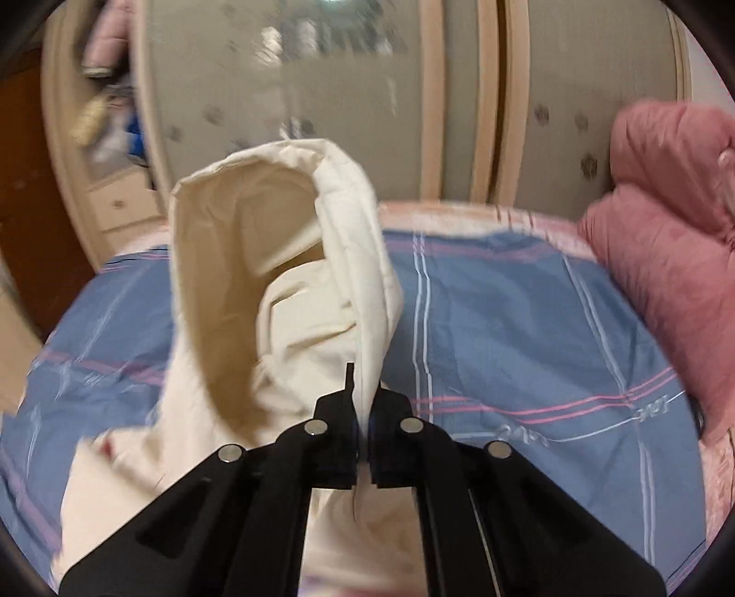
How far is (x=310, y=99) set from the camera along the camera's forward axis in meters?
0.546

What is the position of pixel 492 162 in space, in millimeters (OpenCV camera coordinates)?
(354, -377, 656)

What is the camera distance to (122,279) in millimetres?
480

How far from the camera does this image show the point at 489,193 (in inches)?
28.10

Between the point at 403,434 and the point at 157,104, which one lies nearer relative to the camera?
the point at 403,434

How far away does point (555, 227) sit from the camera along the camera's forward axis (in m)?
0.581

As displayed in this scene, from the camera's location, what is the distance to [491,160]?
25.61 inches

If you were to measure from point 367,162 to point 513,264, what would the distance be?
1.418 ft

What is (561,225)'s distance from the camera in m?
0.595

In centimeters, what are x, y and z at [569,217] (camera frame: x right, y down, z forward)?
(65.7, -26.3, 70.0)

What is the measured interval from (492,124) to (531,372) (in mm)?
623

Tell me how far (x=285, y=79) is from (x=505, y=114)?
556 millimetres

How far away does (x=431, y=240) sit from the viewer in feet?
1.726

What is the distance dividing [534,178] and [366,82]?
0.516m

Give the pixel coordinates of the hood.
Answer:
(257, 257)

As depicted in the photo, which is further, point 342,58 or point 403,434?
point 342,58

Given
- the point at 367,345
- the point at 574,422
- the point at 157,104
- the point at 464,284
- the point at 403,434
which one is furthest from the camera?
the point at 157,104

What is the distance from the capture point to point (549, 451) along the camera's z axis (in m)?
0.223
